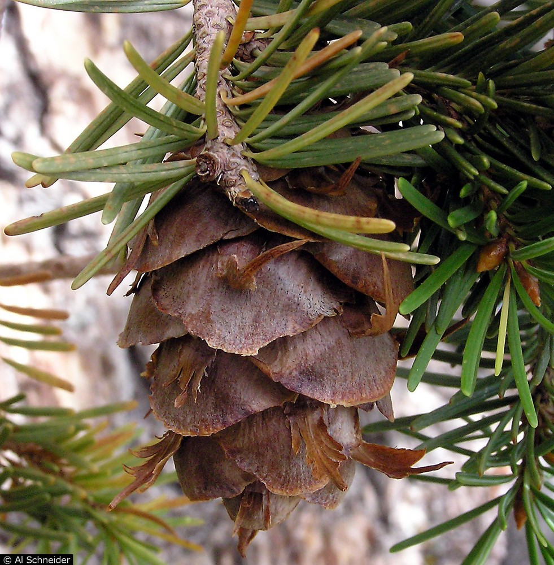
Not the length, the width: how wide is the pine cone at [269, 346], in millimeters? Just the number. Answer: 43
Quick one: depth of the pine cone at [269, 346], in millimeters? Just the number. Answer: 125
